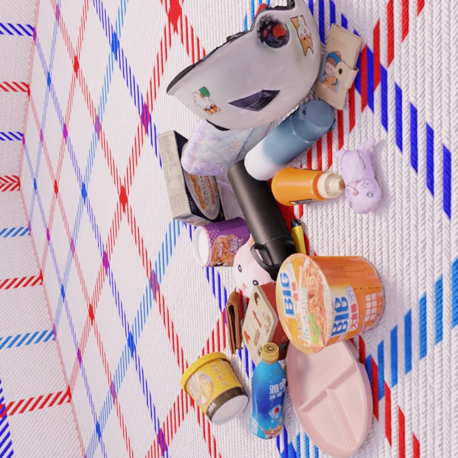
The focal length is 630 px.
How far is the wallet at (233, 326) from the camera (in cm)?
127.3
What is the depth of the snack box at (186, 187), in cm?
130.6
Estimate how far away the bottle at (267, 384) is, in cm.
115.5
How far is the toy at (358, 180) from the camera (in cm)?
92.7
